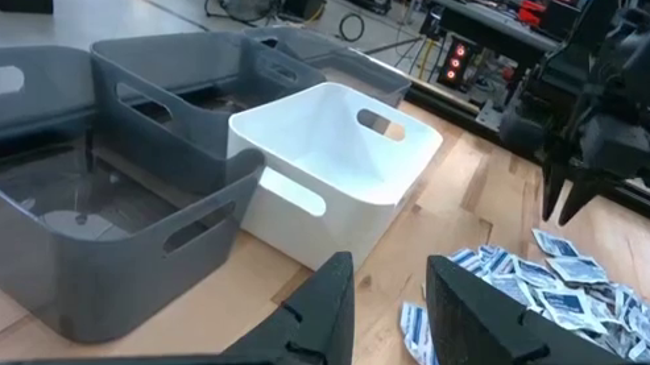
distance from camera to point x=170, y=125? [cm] 36.4 centimeters.
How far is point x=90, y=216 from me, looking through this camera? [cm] 34.8 centimeters.
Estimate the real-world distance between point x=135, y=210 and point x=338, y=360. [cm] 33.8 centimeters.
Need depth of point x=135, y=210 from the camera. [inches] 14.6 inches.
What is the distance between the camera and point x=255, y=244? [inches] 14.3 inches.
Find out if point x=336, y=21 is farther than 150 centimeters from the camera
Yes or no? Yes.
